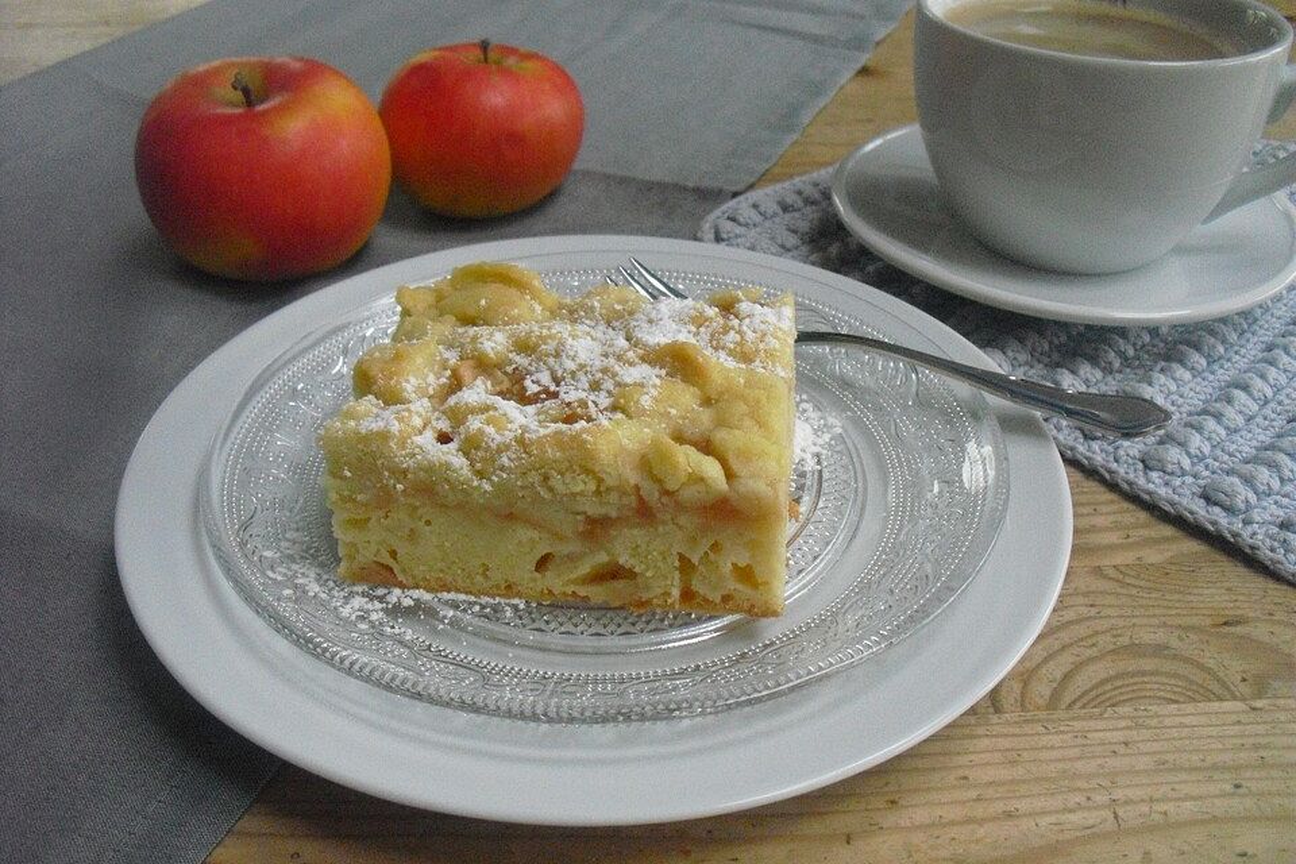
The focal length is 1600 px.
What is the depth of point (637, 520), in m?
0.362
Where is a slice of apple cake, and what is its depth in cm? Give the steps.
Pixel: (569, 446)
Edge pixels: (321, 442), (791, 450)
Span in the image = √((791 − 321)² + (450 − 442)²) = 470 px
Physical span ≈ 10.9 cm
Distance = focal length × physical span / span in the image = 1600 × 10.9 / 470 = 37.1 cm
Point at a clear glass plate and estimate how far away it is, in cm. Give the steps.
Pixel: (627, 664)
Edge pixels: (222, 562), (999, 524)
Span in the image = √((999 − 222)² + (562 − 524)²) = 778 px
Physical span ≈ 18.0 cm
Distance = focal length × physical span / span in the image = 1600 × 18.0 / 778 = 37.0 cm
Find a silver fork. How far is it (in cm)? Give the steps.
Pixel: (982, 378)
Edge pixels: (617, 269), (1160, 427)
Span in the image = √((1160 − 617)² + (427 − 269)²) = 566 px
Physical span ≈ 14.6 cm
Distance = focal length × physical span / span in the image = 1600 × 14.6 / 566 = 41.3 cm
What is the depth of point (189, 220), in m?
0.492
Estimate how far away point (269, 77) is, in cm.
51.7
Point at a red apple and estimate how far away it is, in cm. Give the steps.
Pixel: (262, 168)
Edge pixels: (135, 157), (389, 176)
Span in the image = √((389 − 135)² + (176 − 157)²) = 255 px
Physical span ≈ 7.9 cm
Distance = focal length × physical span / span in the image = 1600 × 7.9 / 255 = 49.6 cm
